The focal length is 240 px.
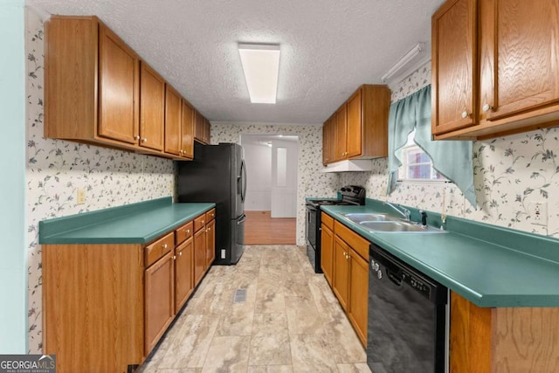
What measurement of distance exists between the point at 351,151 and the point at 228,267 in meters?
2.27

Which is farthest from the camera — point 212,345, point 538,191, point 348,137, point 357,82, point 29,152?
point 348,137

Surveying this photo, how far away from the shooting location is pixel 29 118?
4.58ft

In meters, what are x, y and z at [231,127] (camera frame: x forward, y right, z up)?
(4.34, -0.88, 1.06)

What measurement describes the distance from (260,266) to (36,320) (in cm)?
232

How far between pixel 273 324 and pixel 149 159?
7.25 feet

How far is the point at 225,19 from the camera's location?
1.51 metres

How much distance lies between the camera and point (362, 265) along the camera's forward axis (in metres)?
1.74

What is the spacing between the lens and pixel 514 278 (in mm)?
906

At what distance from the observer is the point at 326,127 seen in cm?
414

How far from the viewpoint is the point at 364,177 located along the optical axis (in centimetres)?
330

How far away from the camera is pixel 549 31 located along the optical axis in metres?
0.85

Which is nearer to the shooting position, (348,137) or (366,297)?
(366,297)

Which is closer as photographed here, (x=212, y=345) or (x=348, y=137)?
(x=212, y=345)

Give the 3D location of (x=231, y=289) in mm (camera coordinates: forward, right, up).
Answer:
(2689, -545, -1158)

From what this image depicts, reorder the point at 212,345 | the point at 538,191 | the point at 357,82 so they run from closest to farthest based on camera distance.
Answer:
the point at 538,191, the point at 212,345, the point at 357,82

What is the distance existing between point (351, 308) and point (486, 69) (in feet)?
5.99

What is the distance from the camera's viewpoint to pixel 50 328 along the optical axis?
1434mm

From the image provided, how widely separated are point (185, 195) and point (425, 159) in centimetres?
298

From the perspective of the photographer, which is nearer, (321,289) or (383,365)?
(383,365)

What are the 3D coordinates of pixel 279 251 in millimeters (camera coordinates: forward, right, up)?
(4148, 8, -1121)

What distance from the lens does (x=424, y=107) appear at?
198 centimetres

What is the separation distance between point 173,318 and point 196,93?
235 cm
